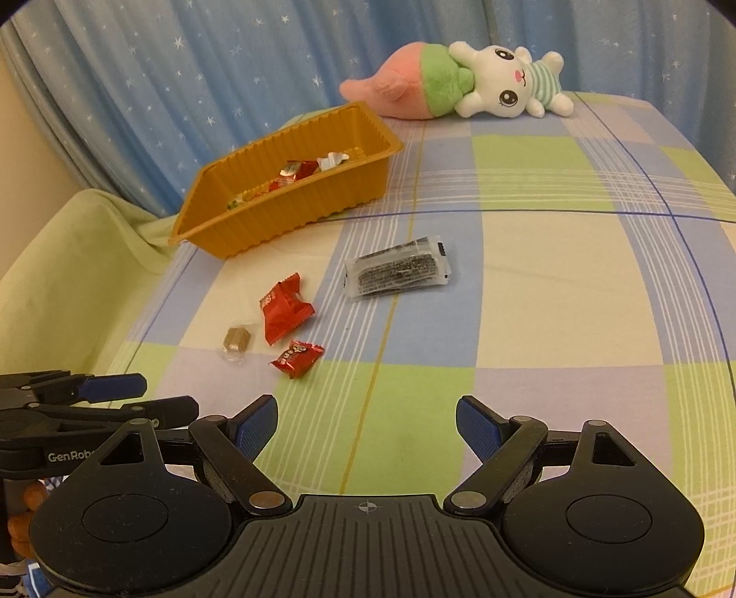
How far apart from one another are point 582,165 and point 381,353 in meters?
0.333

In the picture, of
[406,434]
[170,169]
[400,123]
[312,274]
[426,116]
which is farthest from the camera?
[170,169]

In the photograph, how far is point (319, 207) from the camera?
0.362 meters

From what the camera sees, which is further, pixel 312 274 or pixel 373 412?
pixel 312 274

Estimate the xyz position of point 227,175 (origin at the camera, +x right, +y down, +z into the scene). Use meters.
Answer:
(-0.216, -0.220, 0.467)

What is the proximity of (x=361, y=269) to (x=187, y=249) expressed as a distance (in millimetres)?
312

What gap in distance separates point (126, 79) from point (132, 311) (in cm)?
81.2

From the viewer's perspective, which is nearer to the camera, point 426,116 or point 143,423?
point 143,423

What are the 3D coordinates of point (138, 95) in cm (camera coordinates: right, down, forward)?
(-72.2, -70.2, 73.2)

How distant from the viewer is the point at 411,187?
376 mm

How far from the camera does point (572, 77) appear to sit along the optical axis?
0.493m

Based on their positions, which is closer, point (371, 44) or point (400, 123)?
point (400, 123)

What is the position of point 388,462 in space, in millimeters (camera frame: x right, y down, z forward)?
(13, 92, 207)

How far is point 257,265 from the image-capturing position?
14.59 inches

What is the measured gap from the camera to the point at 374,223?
357 millimetres

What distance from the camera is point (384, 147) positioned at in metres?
0.346

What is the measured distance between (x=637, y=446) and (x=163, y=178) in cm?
137.4

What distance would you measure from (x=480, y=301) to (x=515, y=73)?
38.5 cm

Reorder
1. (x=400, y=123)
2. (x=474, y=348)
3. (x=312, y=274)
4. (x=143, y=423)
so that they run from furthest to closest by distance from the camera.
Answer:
(x=400, y=123) → (x=312, y=274) → (x=474, y=348) → (x=143, y=423)

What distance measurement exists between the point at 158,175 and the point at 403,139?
39.14 inches

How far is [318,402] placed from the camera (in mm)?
248

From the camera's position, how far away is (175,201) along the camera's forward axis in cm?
108.4

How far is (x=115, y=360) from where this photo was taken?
0.354m
